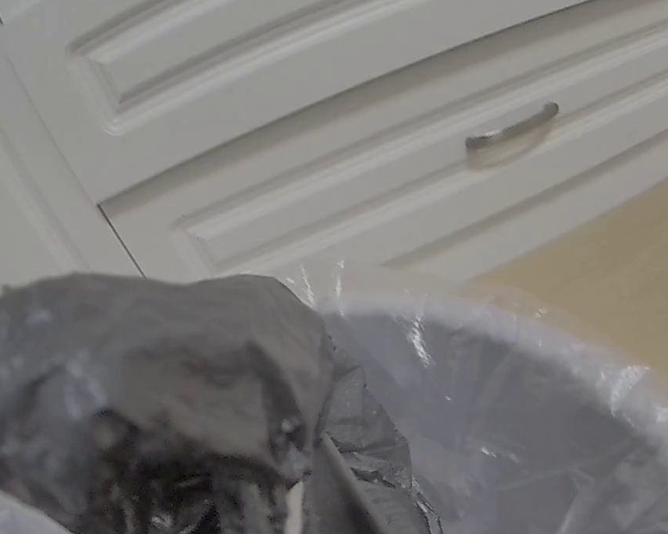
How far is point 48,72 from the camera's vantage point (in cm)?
25.6

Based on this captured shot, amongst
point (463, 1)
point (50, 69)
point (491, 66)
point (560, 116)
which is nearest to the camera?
point (50, 69)

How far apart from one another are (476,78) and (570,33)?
0.119m

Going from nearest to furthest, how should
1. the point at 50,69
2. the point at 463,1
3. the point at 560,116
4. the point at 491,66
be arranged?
the point at 50,69 → the point at 463,1 → the point at 491,66 → the point at 560,116

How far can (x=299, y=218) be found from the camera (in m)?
0.386

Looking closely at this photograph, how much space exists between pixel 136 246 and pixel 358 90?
0.256 m

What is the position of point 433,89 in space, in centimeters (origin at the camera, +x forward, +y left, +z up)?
(34.5, -9.4, 15.8)

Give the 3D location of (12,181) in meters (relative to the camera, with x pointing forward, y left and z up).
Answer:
(0.303, 0.302, 0.076)

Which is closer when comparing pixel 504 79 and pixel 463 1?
pixel 463 1

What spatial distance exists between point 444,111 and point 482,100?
4.1 cm

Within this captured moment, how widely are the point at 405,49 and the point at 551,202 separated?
0.256m

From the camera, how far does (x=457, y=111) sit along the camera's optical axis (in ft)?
1.186

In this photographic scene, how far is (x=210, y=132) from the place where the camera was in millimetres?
313

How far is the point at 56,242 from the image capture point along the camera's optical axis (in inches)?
13.54

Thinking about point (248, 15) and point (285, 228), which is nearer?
point (248, 15)

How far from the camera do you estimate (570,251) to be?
455 millimetres

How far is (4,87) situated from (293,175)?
279 mm

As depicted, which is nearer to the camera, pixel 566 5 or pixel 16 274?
pixel 566 5

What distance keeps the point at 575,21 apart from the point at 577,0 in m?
0.025

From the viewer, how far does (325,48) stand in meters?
0.297

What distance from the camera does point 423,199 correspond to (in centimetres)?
40.3

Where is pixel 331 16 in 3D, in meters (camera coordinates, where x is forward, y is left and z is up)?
(0.286, -0.003, 0.197)

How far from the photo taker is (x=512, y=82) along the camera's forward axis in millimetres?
356
